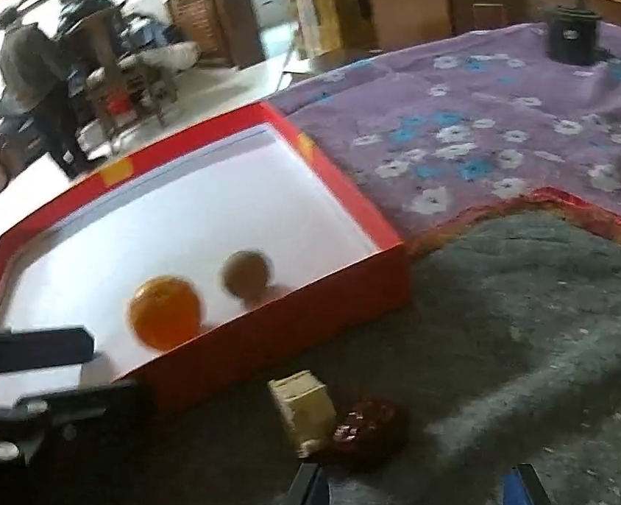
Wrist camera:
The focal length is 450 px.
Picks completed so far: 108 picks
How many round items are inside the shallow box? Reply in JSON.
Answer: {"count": 2}
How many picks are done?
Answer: So far, 108 picks are done.
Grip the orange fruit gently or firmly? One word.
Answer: Gently
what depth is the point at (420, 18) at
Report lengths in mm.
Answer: 1442
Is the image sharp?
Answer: No, somewhat blurry
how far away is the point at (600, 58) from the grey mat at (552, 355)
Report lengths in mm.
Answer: 417
